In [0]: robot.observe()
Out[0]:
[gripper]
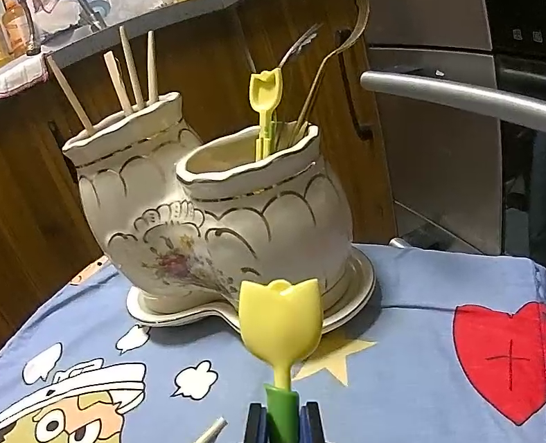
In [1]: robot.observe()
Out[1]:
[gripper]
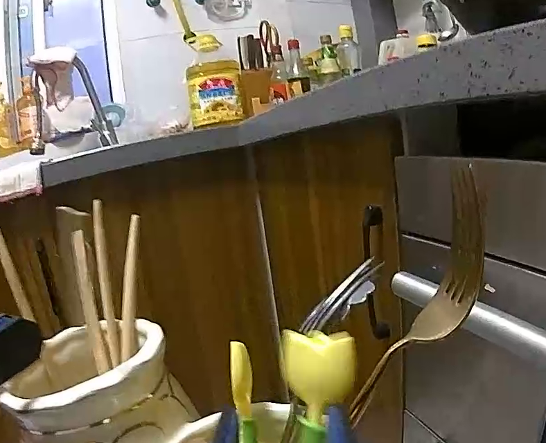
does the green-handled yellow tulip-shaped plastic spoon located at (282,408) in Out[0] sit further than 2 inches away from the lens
Yes
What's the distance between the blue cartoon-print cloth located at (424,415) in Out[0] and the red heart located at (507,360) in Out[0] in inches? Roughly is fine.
2 inches
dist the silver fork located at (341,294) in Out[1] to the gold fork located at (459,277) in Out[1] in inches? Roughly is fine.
2 inches
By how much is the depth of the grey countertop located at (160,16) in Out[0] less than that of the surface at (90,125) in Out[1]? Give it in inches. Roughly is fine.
18 inches
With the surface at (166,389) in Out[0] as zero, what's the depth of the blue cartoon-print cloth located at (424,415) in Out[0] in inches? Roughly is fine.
-3 inches
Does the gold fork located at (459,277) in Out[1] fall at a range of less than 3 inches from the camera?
No
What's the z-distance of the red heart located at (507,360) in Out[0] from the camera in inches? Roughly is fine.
8 inches
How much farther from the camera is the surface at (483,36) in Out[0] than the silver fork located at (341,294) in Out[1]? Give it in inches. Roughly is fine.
5 inches
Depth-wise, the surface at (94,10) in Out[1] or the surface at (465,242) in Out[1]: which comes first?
The surface at (465,242) in Out[1]
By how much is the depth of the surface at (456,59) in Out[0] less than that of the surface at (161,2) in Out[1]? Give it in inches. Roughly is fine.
36 inches
